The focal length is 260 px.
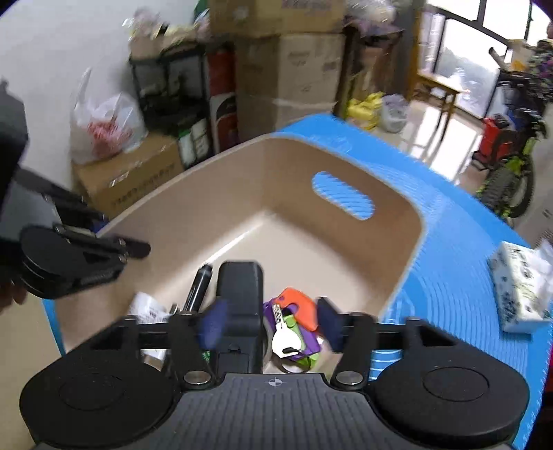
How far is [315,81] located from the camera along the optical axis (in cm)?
87.6

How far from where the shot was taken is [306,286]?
28.9 centimetres

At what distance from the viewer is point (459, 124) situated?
1846 mm

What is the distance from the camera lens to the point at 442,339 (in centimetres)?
7.0

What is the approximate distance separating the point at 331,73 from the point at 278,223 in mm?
923

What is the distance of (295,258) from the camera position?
31.2 cm

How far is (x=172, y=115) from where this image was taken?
87.9 centimetres

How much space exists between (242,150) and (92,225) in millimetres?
165

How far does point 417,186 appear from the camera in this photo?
16.29 inches

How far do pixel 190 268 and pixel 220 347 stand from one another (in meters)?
0.12

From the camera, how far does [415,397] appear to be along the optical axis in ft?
0.15

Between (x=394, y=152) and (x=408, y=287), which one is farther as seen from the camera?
(x=394, y=152)

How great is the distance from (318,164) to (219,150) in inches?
39.40

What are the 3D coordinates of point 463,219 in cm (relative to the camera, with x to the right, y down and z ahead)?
(33.5, -4.3, 36.9)

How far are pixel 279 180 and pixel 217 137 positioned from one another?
3.037 feet

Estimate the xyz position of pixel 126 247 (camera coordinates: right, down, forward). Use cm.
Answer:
(-12.3, 0.3, 18.9)

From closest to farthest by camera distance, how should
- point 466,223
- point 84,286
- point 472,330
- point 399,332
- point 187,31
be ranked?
point 399,332
point 84,286
point 472,330
point 466,223
point 187,31

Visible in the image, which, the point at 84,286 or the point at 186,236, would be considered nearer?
the point at 84,286

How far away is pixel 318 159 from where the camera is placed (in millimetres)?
273

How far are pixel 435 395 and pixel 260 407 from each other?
0.134 feet

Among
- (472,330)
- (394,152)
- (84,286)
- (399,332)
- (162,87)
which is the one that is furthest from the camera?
(162,87)

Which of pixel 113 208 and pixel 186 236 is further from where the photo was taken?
pixel 113 208

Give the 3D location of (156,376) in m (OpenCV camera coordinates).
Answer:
(-0.030, 0.033, 0.054)
